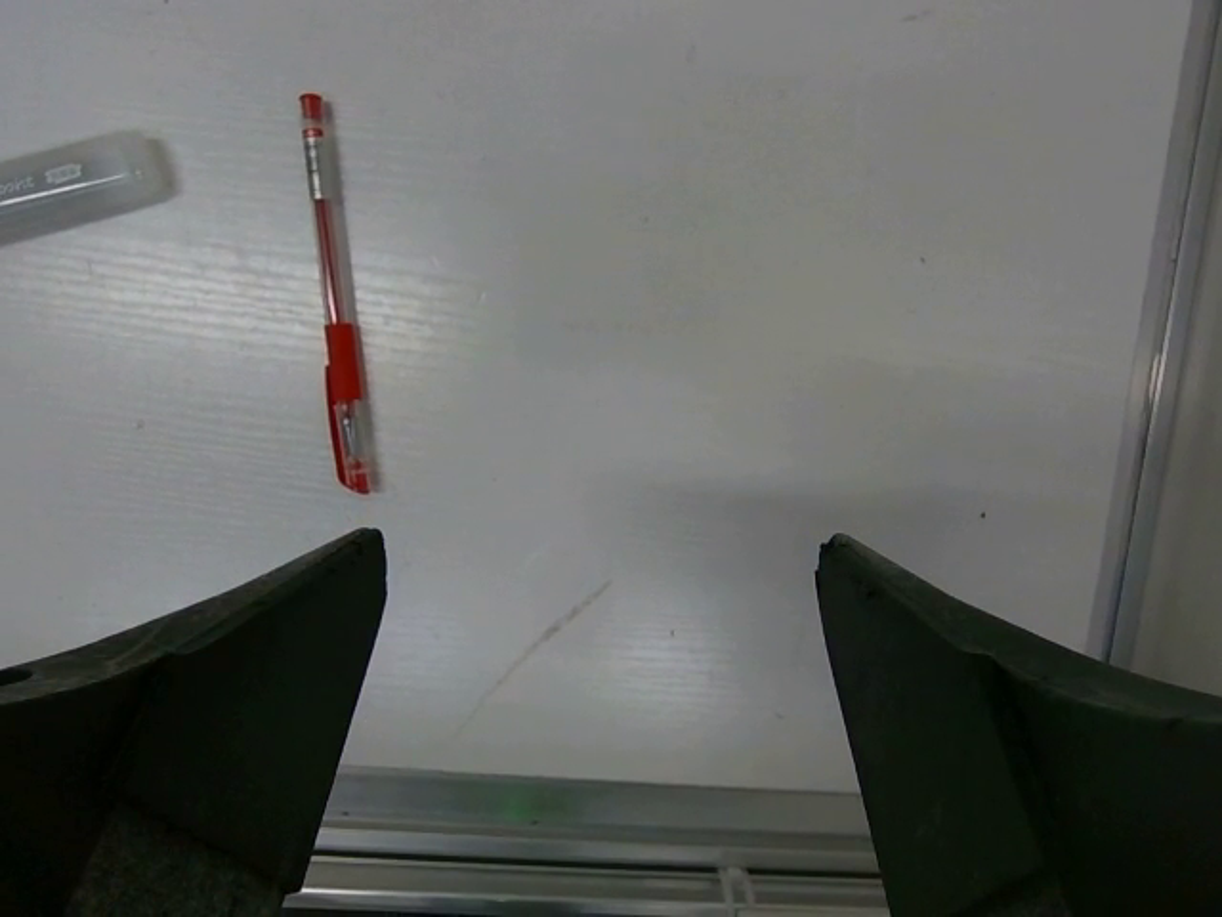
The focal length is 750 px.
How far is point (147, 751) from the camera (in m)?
0.08
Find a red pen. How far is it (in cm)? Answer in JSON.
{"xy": [346, 386], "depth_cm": 28.6}
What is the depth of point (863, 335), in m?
0.30
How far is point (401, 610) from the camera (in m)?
0.30
